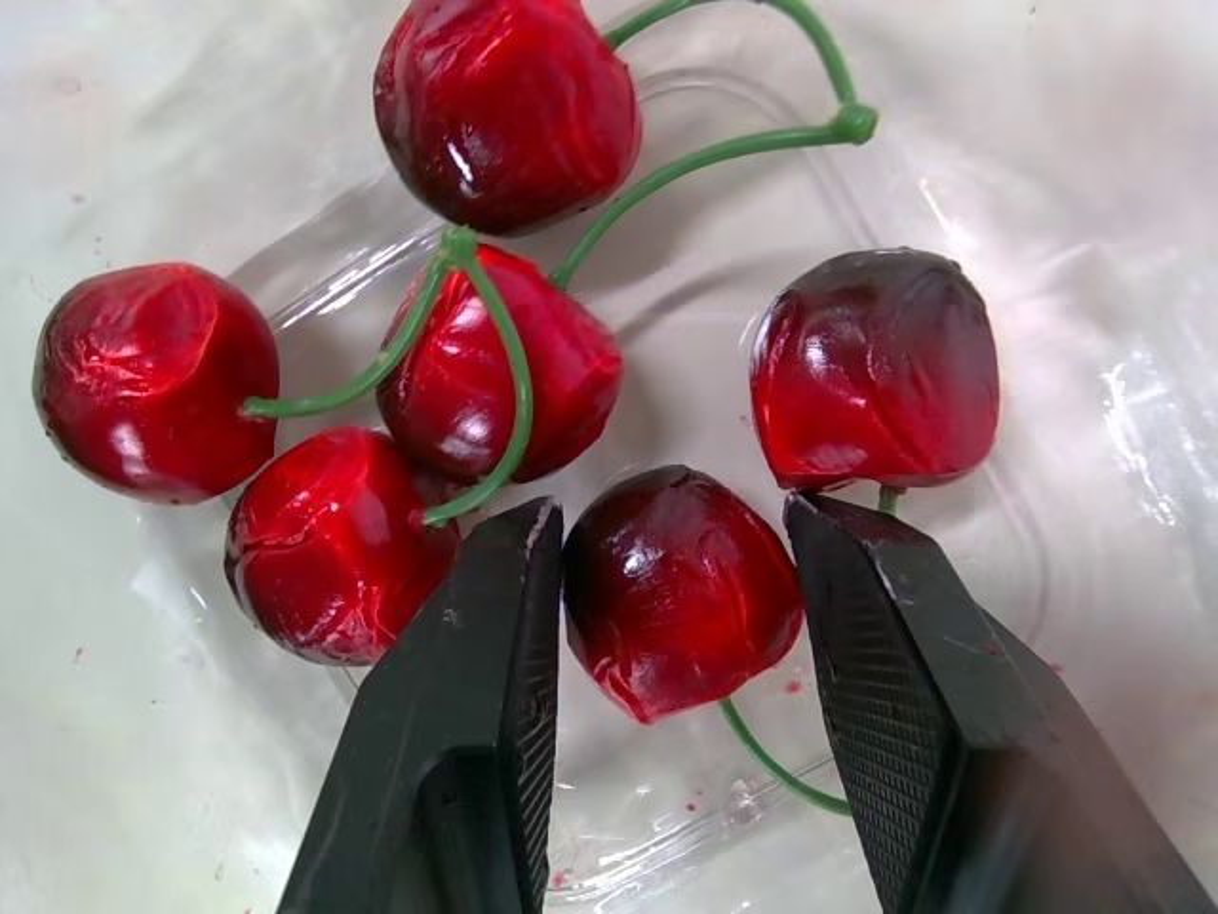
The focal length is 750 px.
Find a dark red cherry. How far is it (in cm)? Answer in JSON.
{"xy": [680, 593], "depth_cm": 9.0}
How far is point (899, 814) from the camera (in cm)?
6.8
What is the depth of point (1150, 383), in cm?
10.4
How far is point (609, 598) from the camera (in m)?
0.093
